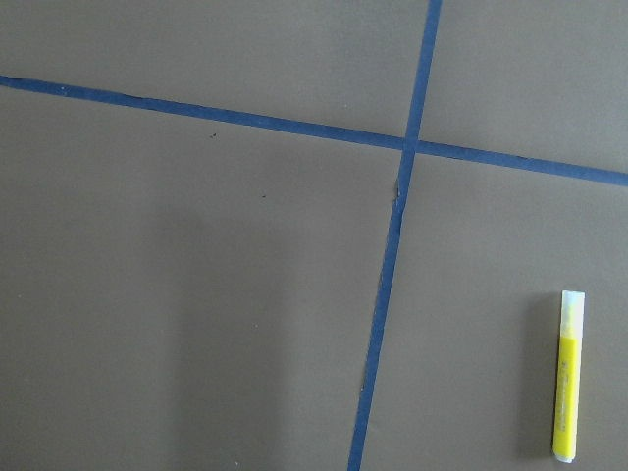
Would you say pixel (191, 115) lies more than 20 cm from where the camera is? Yes
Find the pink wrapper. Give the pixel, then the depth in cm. No pink wrapper in this image
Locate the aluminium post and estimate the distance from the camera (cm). Aluminium post not found
